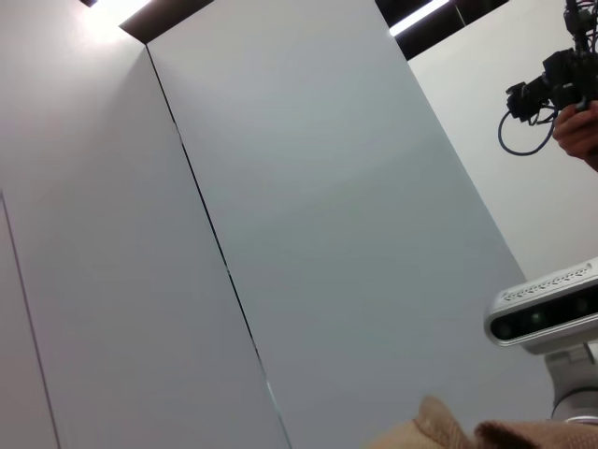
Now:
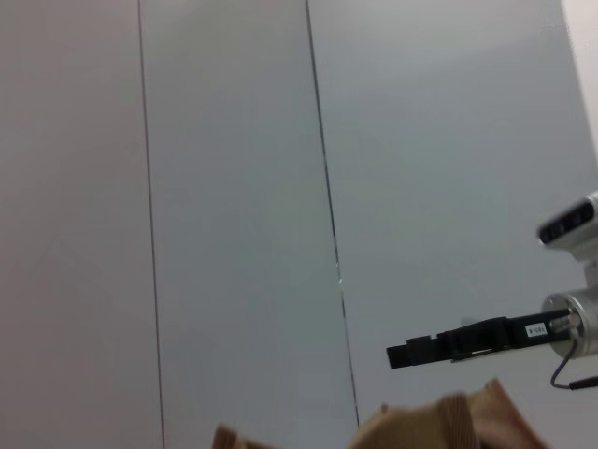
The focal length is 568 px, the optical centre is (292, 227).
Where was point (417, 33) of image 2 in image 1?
[305, 166]
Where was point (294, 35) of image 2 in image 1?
[180, 187]
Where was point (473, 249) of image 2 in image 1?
[419, 374]
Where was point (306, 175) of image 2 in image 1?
[225, 331]
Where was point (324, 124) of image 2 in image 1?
[231, 271]
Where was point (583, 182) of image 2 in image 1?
[505, 285]
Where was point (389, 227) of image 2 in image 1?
[326, 368]
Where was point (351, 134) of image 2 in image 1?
[262, 276]
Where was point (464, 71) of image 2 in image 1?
[361, 196]
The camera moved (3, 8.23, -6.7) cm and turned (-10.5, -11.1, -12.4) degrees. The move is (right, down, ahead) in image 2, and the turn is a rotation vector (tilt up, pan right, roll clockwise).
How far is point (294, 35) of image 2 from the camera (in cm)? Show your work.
In image 1: (180, 187)
Lens distortion: small
With the camera's turn undone = (180, 187) rotated by (10.5, 11.1, 12.4) degrees = (312, 70)
Disparity in y = 70 - 35 = 35 px
Pixels from centre = 70 - 227 = -157 px
Depth = (focal length * move down - pixels from centre * move ahead) / disparity = (568 * 8.23 - (-157) * (-6.7)) / 35 = (4674.64 - 1051.9) / 35 = 3622.74 / 35 = 103.5 cm
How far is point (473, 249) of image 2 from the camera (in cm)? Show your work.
In image 1: (419, 374)
Lens distortion: small
With the camera's turn undone = (419, 374) rotated by (10.5, 11.1, 12.4) degrees = (509, 309)
Disparity in y = 309 - 249 = 60 px
Pixels from centre = 309 - 227 = 82 px
Depth = (focal length * move down - pixels from centre * move ahead) / disparity = (568 * 8.23 - 82 * (-6.7)) / 60 = (4674.64 - (-549.4)) / 60 = 5224.04 / 60 = 87.1 cm
